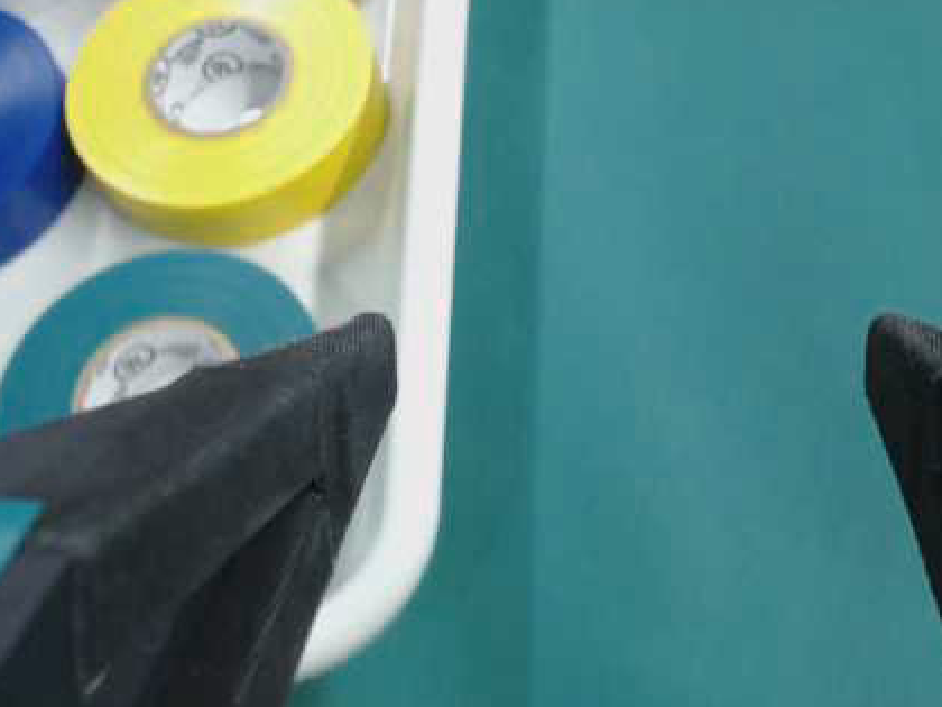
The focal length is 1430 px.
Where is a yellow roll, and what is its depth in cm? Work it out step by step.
Pixel: (227, 108)
Opposite edges: (76, 152), (374, 53)
Size in the image = sqrt((374 - 76)^2 + (152 - 53)^2) = 314 px
Real size ≈ 7.4 cm
Distance = focal length * real size / size in the image = 1430 * 7.4 / 314 = 33.7 cm
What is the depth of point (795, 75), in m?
0.355
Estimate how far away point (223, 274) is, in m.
0.319
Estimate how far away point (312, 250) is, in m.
0.342
